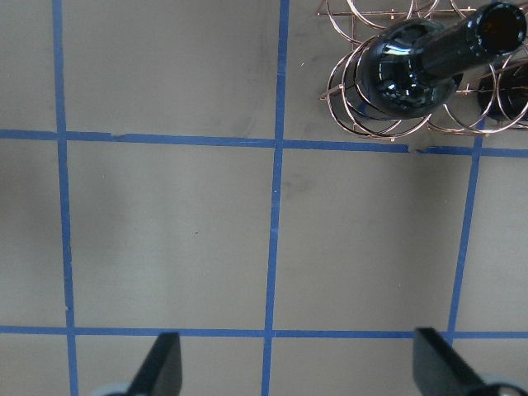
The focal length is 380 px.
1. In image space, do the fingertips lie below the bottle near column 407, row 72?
yes
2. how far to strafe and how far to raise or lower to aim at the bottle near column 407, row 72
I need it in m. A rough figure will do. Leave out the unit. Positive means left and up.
[-0.08, +0.13]
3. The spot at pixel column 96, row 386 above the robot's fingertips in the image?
no
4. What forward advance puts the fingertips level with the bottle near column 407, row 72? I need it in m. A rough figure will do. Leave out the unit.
0.11
